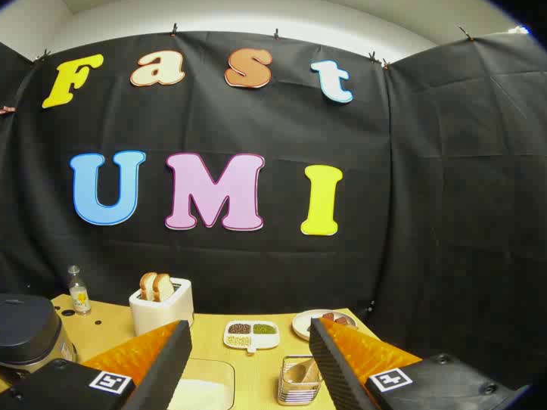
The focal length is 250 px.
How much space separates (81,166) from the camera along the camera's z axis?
710mm

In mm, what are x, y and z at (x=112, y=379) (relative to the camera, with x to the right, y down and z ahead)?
(-57, 73, 51)

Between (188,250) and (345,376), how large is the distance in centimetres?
83.9

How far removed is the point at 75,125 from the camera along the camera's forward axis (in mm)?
688

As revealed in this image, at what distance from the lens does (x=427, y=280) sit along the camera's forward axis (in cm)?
82.3

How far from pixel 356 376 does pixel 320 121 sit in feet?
3.446

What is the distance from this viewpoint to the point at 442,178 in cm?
83.8

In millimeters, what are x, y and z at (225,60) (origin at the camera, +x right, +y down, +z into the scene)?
(-190, -721, 878)

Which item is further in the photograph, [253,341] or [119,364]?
[253,341]

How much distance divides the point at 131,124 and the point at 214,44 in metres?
0.571

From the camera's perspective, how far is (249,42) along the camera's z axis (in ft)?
2.988

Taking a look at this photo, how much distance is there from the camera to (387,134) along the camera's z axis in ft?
3.564

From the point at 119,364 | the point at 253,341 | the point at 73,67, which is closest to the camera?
the point at 119,364

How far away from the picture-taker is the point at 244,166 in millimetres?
895

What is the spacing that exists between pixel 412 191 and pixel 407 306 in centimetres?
57.5

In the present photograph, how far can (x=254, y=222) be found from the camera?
35.38 inches

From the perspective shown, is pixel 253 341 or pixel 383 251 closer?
pixel 253 341

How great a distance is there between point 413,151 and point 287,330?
3.252 ft

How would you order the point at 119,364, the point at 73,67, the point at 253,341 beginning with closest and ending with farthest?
the point at 119,364, the point at 253,341, the point at 73,67

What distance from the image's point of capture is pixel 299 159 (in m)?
0.954

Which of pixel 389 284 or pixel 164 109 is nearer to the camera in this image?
pixel 164 109

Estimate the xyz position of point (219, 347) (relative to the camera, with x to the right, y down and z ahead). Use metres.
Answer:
(-0.136, 0.431, 0.535)

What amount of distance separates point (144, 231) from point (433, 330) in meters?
1.244
